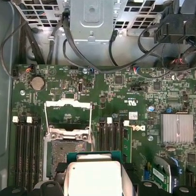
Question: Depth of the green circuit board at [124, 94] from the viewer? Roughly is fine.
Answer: 0.29 metres

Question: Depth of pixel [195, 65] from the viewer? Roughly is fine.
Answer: 0.30 metres

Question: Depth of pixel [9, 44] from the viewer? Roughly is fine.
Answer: 0.28 metres

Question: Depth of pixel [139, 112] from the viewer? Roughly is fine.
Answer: 0.29 metres

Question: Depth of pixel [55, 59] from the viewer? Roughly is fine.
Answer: 0.31 metres

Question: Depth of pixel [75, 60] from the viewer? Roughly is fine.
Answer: 0.31 metres

